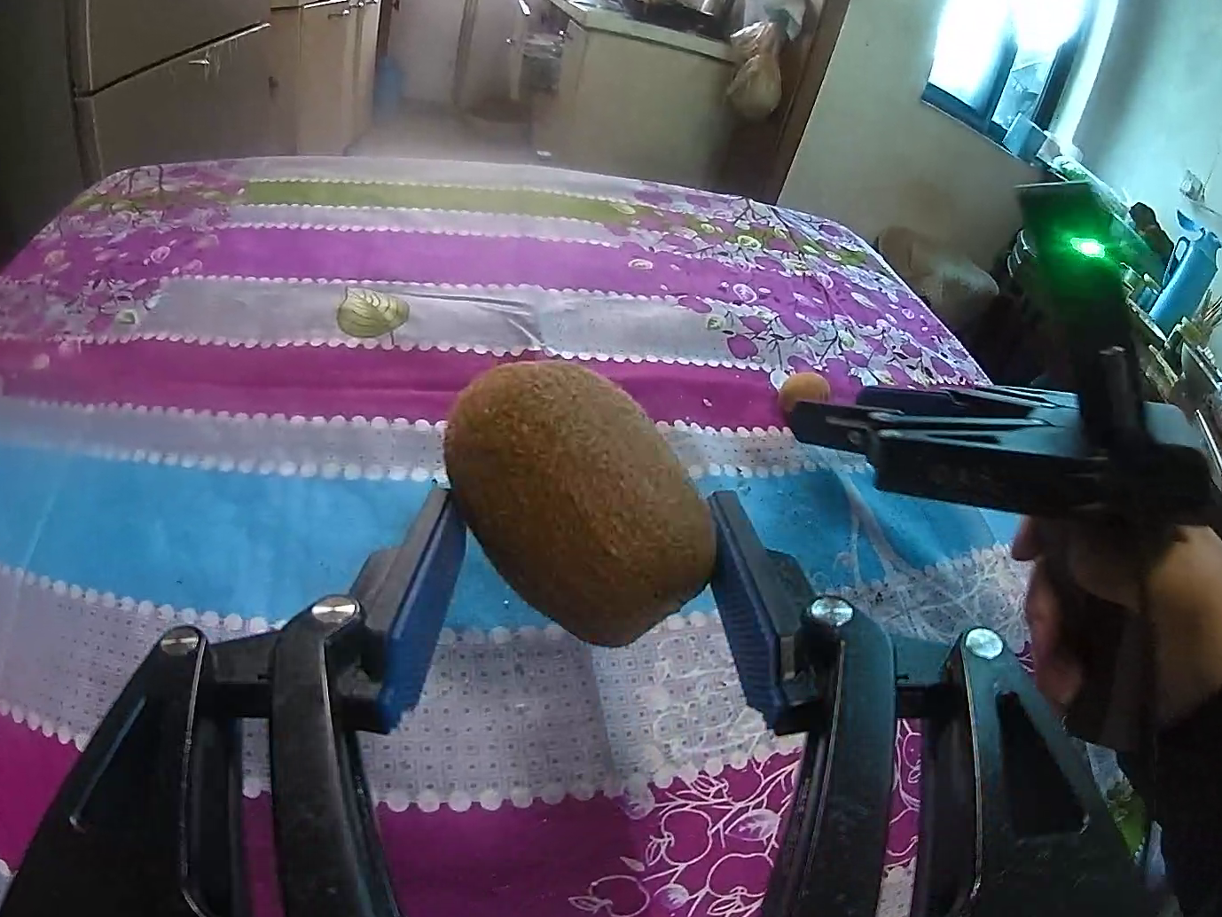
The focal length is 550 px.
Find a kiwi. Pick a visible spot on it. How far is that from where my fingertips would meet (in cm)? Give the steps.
Where the fingertips would meet: pixel (570, 520), depth ~ 13.1 cm
Kiwi: pixel (580, 505), depth ~ 10.0 cm
Forward = object depth - fingertip depth = 10.0 - 13.1 = -3.1 cm
Right of the fingertips ~ 0.2 cm
Down from the fingertips ~ -1.1 cm
Straight-line distance = sqrt(forward**2 + right**2 + down**2) = sqrt((-3.1)**2 + 0.2**2 + (-1.1)**2) = 3.3 cm
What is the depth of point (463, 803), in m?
0.11
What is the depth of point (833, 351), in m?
0.29
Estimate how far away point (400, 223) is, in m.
0.31
